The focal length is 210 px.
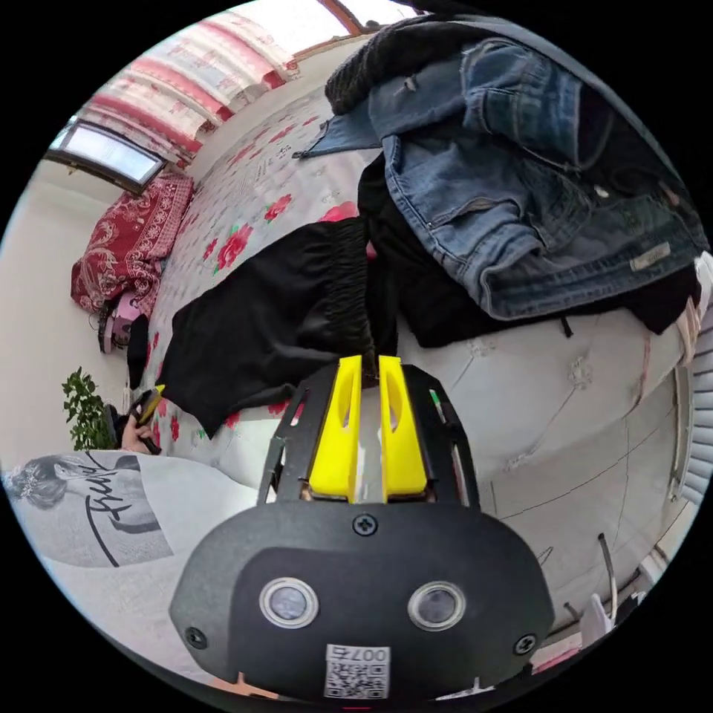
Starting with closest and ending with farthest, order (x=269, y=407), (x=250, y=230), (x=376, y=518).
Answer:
(x=376, y=518), (x=269, y=407), (x=250, y=230)

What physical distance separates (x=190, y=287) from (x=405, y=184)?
0.742 meters

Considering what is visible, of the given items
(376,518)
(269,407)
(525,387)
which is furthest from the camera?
(269,407)

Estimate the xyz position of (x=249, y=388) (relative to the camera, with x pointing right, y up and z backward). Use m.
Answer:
(-0.173, -0.044, -0.318)

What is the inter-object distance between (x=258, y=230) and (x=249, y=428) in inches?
18.33

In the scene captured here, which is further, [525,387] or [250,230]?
[250,230]

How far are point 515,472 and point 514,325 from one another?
0.525 ft

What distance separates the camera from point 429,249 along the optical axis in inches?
8.31

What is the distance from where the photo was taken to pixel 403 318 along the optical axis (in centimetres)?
24.1

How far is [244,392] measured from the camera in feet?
1.057

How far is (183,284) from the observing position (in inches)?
24.67

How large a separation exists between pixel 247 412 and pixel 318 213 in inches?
15.71

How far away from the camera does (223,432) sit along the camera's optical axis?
1.199ft

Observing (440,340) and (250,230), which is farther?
(250,230)

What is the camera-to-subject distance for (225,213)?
0.588m

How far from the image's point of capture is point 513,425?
174mm

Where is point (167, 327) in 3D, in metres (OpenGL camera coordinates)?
(-0.750, 0.135, -0.631)

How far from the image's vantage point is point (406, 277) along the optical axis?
8.91 inches

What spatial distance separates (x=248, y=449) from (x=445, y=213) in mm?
469

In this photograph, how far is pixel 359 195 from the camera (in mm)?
288

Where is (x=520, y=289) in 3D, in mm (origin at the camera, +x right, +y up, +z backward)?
(172, 75, -167)

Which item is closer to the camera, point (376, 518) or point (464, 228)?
point (376, 518)

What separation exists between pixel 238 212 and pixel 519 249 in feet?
2.525
